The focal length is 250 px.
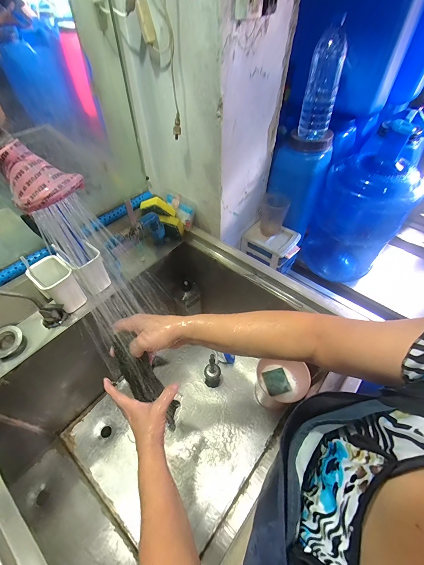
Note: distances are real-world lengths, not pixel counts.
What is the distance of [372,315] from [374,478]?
803 mm

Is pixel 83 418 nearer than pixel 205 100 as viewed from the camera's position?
No

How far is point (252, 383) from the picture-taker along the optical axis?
902mm

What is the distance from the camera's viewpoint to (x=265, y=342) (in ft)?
1.249

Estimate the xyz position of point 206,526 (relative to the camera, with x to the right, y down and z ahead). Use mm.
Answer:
(-15, 646, 675)

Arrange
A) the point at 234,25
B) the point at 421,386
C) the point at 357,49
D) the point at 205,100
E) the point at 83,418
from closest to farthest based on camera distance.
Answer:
the point at 421,386
the point at 234,25
the point at 205,100
the point at 357,49
the point at 83,418

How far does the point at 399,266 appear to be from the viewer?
1180 mm

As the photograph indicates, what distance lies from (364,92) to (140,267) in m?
0.877

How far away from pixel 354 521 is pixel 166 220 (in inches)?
27.74

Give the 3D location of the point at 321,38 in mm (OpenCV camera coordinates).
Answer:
(249, -557, 582)

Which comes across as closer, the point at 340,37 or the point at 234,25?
the point at 234,25

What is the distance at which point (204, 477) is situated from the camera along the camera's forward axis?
2.427ft

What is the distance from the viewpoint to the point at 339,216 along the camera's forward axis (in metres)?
0.820

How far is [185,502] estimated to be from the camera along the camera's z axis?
2.327 ft

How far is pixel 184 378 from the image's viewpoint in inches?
36.47

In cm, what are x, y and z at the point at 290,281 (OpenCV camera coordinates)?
(19.8, -0.1, 64.3)

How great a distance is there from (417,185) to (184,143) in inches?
26.41

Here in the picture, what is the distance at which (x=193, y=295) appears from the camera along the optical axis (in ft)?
3.008

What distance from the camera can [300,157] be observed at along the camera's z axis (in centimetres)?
79.1

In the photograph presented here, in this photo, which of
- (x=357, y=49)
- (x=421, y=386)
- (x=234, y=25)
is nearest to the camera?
(x=421, y=386)

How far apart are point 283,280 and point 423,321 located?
0.388 m

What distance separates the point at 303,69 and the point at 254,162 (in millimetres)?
285

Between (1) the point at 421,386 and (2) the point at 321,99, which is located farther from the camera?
(2) the point at 321,99
